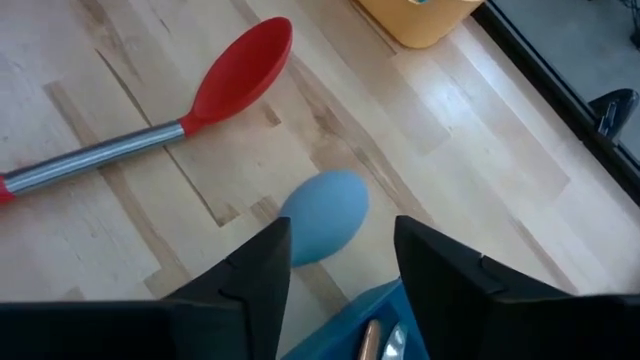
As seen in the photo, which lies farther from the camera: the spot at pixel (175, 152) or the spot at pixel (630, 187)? spot at pixel (630, 187)
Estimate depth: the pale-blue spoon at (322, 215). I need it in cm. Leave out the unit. 24.2
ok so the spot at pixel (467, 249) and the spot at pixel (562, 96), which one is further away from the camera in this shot spot at pixel (562, 96)
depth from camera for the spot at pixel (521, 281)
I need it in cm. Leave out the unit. 6.5
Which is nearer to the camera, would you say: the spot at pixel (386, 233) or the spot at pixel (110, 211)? spot at pixel (110, 211)
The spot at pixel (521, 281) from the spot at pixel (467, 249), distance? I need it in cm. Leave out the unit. 1.6
